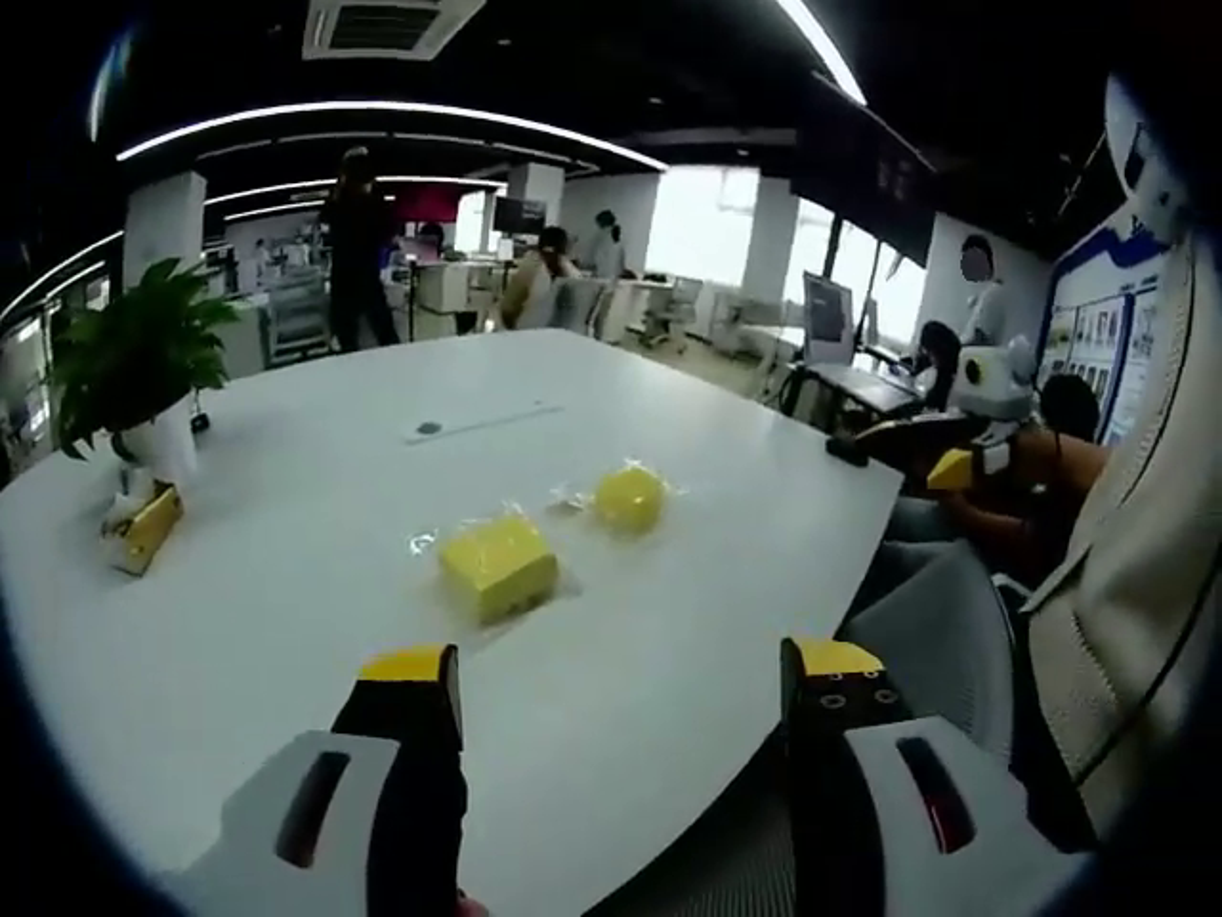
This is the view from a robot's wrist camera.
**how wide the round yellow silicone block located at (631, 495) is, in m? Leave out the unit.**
0.077

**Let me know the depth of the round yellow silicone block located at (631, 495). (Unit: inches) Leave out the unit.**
17.9

